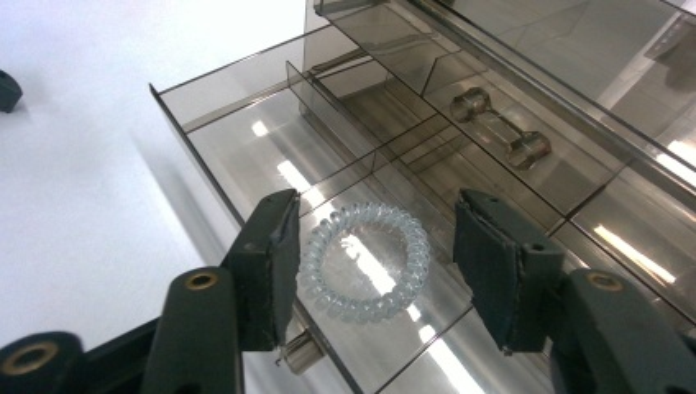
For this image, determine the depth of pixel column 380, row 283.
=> 17.6 centimetres.
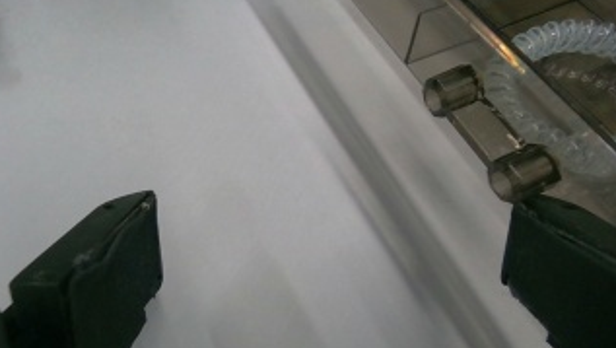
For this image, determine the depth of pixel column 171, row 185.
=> 13.6 centimetres.
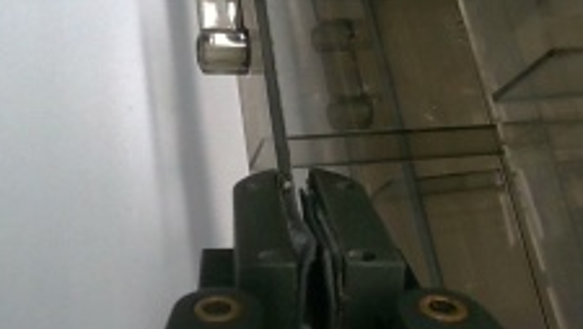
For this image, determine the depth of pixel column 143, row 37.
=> 18.4 centimetres.
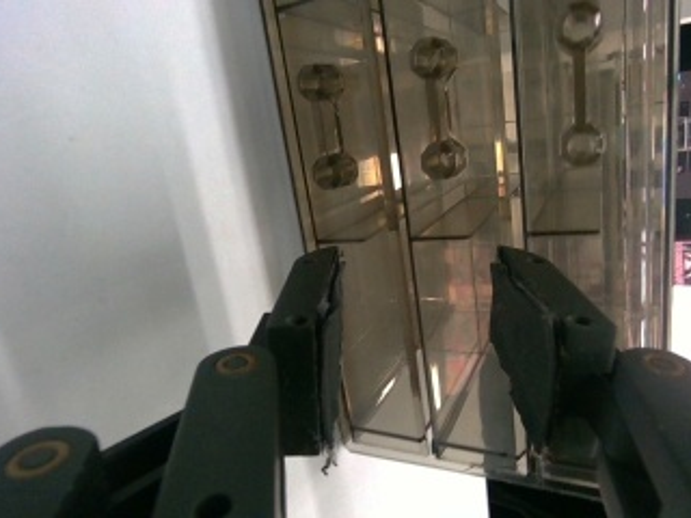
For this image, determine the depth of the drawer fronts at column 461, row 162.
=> 12.5 centimetres.
